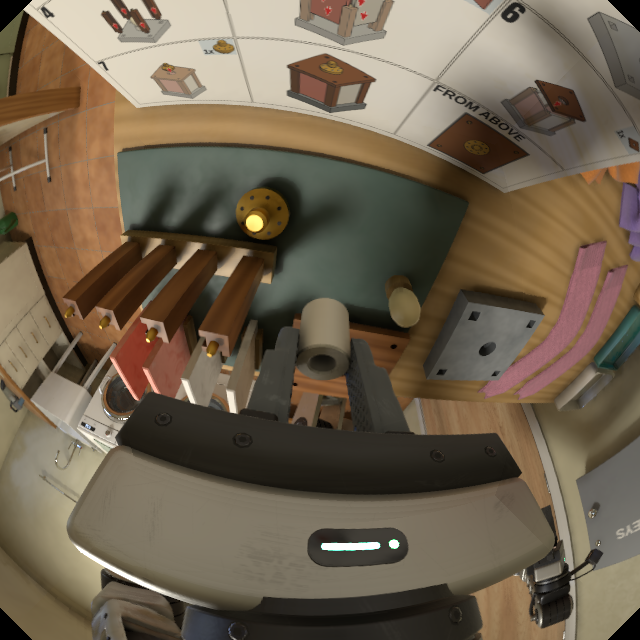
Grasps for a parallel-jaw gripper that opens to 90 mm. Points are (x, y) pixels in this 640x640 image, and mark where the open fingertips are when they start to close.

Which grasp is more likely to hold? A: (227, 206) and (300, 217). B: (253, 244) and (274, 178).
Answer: A

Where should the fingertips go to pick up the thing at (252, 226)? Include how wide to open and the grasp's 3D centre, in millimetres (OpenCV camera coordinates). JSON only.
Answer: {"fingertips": [[234, 190], [291, 235]], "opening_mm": 75, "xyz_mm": [-57, -106, 238]}

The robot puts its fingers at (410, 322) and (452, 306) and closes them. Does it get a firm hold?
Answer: No

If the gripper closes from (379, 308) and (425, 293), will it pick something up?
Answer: Yes

